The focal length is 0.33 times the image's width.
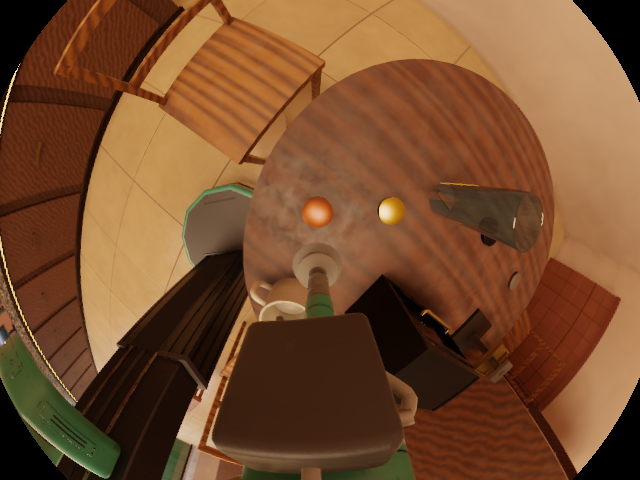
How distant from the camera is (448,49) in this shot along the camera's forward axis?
808mm

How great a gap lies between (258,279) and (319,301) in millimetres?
334

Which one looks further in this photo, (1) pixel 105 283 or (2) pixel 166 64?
(1) pixel 105 283

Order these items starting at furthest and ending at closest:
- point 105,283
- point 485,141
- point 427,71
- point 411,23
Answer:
1. point 105,283
2. point 411,23
3. point 485,141
4. point 427,71

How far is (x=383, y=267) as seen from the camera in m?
0.416

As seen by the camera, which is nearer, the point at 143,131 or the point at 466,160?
the point at 466,160

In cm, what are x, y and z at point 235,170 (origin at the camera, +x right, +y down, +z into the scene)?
(-47.1, -38.8, 106.2)

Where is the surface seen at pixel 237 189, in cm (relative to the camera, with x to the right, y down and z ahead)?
(-36.4, -22.3, 85.9)

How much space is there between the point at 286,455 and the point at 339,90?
42.7cm

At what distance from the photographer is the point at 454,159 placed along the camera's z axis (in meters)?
0.350

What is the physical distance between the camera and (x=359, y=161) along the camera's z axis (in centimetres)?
35.5

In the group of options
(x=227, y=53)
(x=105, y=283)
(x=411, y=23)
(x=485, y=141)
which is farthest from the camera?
(x=105, y=283)

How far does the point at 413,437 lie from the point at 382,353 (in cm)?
58.6

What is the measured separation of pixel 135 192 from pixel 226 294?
123.1 cm

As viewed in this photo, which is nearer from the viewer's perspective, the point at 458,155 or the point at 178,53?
the point at 458,155

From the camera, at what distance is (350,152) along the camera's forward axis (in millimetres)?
350

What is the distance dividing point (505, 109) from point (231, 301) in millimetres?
969

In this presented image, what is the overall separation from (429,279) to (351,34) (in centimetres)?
137.1

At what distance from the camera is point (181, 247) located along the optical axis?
1.190 metres

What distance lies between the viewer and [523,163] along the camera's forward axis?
0.348 metres

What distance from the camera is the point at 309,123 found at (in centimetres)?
33.4

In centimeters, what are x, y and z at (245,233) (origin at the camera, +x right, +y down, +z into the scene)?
(-14.6, -1.3, 39.4)

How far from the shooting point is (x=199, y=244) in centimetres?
92.8
